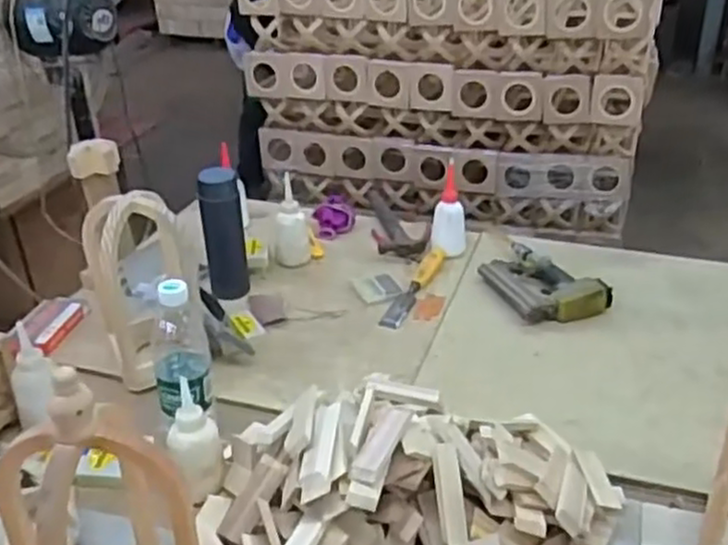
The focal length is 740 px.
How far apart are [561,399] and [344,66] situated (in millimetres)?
1431

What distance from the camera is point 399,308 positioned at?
3.936 feet

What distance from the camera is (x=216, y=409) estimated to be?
3.131ft

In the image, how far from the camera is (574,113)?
6.614 ft

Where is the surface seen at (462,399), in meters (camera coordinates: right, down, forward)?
(0.136, 0.175, 1.001)

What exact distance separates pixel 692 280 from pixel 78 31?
1277mm

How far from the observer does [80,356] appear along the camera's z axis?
1107 millimetres

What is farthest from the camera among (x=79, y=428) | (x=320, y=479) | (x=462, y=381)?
(x=462, y=381)

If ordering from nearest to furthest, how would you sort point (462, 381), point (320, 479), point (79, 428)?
point (79, 428)
point (320, 479)
point (462, 381)

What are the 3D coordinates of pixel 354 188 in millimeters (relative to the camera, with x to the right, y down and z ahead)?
(-28, -261, 2315)

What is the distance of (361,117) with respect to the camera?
2216 millimetres

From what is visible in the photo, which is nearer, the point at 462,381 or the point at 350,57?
the point at 462,381

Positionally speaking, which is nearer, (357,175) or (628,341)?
(628,341)

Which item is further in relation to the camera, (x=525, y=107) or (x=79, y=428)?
(x=525, y=107)

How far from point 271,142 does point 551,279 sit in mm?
1330

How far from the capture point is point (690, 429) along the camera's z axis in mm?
947

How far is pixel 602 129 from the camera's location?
2.024m

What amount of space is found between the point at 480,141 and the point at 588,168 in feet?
1.037

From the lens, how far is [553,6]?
1881 mm

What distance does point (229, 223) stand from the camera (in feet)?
3.918

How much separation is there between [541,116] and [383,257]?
3.016 feet

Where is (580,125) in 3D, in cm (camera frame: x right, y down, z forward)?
(60.6, -41.2, 202.8)

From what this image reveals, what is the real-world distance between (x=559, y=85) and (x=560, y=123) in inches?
4.21
